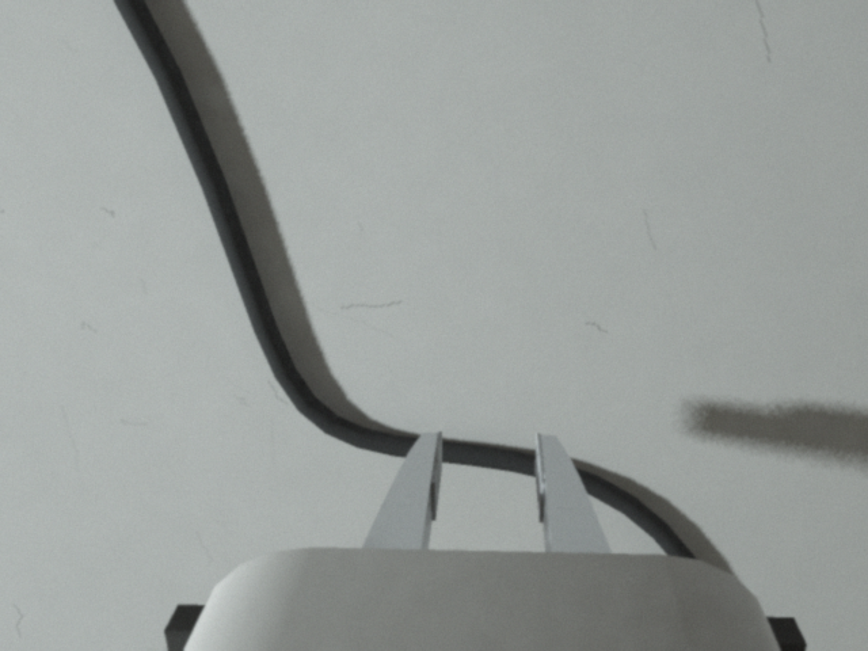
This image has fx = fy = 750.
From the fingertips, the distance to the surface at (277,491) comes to 77 mm.
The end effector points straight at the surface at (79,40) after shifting 91 mm left and 83 mm up.
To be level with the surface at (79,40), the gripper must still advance 35 mm.
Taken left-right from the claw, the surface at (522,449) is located 9 mm right.
